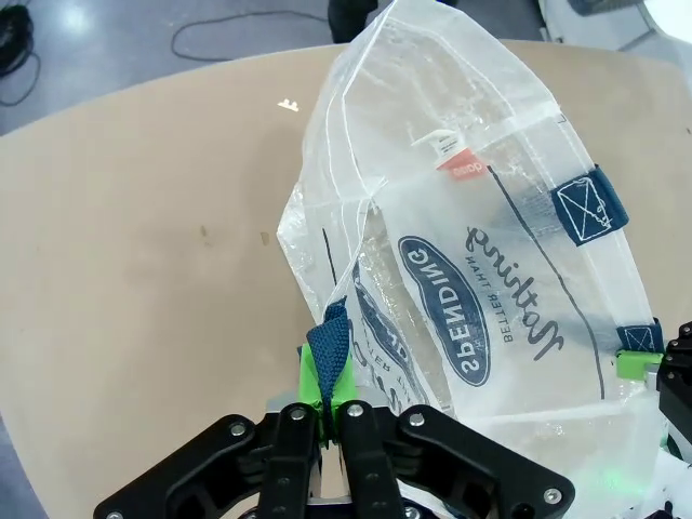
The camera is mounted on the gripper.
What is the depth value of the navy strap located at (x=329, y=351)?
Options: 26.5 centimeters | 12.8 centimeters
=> 12.8 centimeters
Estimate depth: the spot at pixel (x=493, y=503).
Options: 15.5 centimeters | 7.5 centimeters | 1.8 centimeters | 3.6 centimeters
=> 7.5 centimeters
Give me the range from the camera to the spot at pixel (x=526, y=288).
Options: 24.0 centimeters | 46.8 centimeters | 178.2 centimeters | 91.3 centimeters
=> 24.0 centimeters
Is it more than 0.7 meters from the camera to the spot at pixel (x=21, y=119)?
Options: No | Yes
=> Yes
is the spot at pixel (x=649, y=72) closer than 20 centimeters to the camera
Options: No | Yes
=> No
